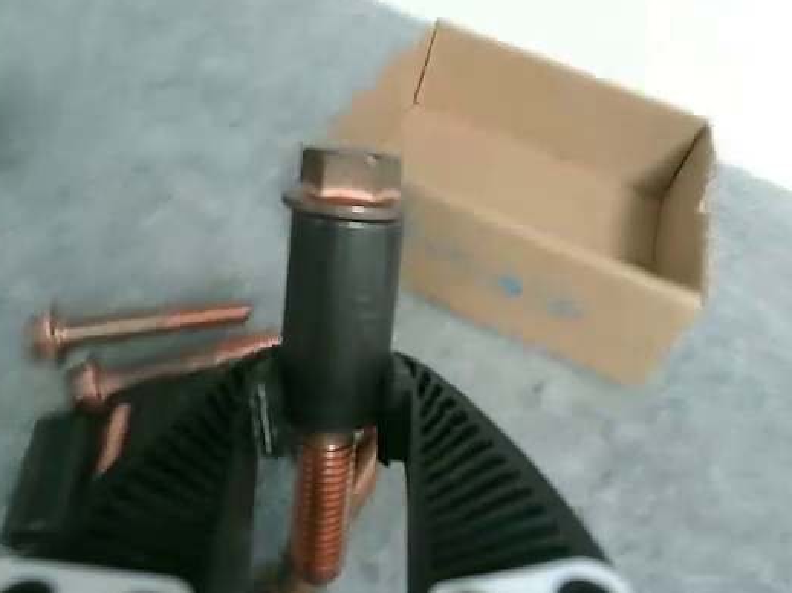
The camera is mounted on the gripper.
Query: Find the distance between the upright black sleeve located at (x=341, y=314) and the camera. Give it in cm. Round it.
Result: 10 cm
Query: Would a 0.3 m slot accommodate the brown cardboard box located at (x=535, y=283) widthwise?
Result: yes
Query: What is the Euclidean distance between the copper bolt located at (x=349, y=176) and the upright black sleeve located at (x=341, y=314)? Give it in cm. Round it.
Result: 2 cm
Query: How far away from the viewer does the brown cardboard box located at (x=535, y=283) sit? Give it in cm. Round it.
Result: 25 cm
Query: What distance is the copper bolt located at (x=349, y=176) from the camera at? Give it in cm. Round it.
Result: 10 cm
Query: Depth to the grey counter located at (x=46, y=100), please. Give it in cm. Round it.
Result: 33 cm
